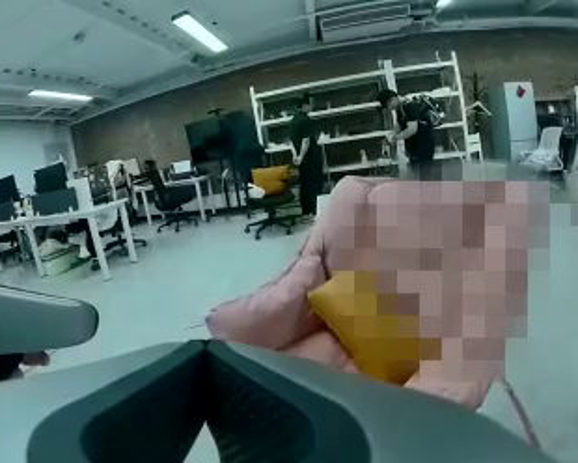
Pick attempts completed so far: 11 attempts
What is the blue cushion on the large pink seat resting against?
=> The cushion there is yellow, not blue.
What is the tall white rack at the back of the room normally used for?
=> It is normally used for storing or displaying things on its shelves.
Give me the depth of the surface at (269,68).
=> roughly 14.2 feet
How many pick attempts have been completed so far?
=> 11 attempts
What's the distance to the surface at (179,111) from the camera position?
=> roughly 14.9 feet
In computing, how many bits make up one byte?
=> Eight bits
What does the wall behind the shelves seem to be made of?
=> It seems to be made of brick.
